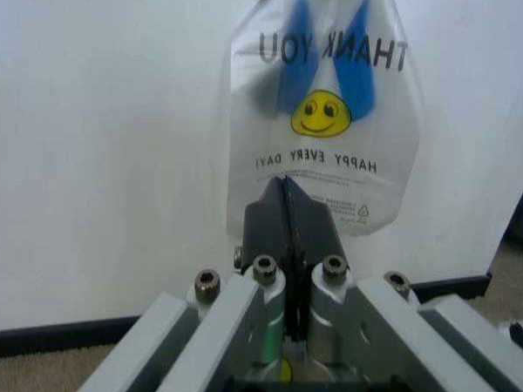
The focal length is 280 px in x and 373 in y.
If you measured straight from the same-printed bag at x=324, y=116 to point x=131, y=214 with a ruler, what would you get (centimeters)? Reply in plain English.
I'd say 34.8 centimetres.
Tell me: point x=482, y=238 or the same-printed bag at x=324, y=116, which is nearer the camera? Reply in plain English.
The same-printed bag at x=324, y=116 is nearer the lens.
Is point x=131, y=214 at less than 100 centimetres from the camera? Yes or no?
yes
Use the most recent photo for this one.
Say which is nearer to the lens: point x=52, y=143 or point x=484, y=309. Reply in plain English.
Point x=52, y=143 is in front.
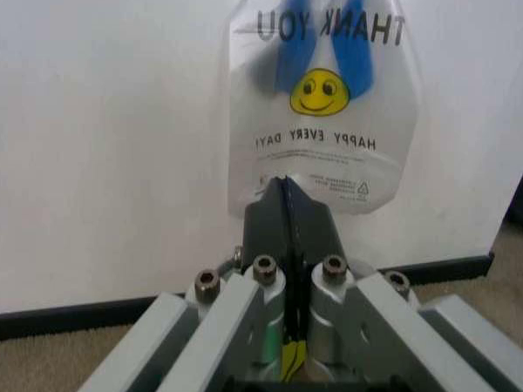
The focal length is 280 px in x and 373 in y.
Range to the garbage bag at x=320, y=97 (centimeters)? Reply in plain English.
The depth is 47.6 centimetres.
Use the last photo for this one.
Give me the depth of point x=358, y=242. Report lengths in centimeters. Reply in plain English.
The camera is 62.3 centimetres from point x=358, y=242.
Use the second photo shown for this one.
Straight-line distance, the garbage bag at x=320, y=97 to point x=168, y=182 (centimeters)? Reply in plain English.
The distance is about 28.3 centimetres.
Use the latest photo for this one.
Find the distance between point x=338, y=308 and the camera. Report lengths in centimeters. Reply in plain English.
Close to 8.4 centimetres.
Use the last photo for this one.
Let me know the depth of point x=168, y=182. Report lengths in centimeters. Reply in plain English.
Point x=168, y=182 sits about 49.2 centimetres away.
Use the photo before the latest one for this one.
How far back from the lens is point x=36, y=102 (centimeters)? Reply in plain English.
That's 38.9 centimetres.
